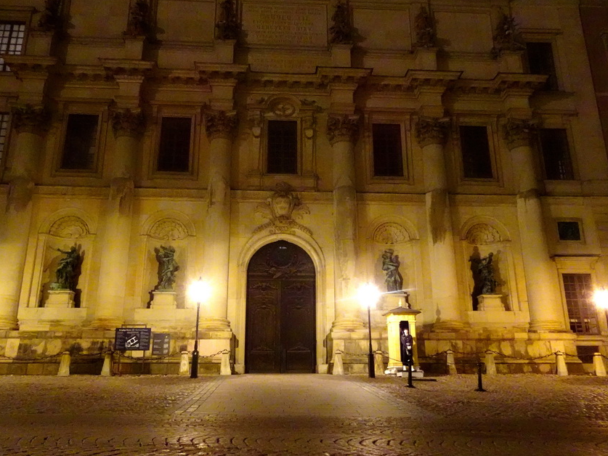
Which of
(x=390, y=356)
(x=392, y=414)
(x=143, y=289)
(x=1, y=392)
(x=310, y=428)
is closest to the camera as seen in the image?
(x=310, y=428)

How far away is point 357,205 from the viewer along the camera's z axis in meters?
22.3

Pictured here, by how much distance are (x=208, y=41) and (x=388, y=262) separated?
1461 centimetres

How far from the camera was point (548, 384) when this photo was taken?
15.1 m

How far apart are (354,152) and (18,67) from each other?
16531 millimetres

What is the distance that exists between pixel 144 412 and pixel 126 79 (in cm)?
1809

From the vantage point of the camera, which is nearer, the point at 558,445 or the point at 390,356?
the point at 558,445

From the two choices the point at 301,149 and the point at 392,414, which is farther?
the point at 301,149

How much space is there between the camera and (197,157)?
892 inches

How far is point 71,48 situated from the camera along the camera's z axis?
23.5 meters

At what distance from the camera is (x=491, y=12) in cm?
2596

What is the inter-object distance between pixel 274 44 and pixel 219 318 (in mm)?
14383

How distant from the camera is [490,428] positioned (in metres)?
7.43

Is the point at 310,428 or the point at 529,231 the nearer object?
the point at 310,428

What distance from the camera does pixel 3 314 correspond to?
19.5 metres

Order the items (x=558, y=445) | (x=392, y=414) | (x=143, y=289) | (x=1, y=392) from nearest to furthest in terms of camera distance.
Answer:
(x=558, y=445) < (x=392, y=414) < (x=1, y=392) < (x=143, y=289)

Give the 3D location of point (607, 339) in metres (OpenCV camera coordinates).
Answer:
(13.80, 5.07, 21.47)

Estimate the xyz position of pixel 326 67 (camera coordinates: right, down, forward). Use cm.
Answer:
(108, -774, 2252)

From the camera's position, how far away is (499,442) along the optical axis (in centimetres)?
633

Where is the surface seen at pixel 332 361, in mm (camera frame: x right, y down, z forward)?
(1175, 5556, 19575)

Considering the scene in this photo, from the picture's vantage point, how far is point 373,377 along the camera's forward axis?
54.4 ft

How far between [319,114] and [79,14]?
13620 mm

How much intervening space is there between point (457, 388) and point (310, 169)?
1260 cm
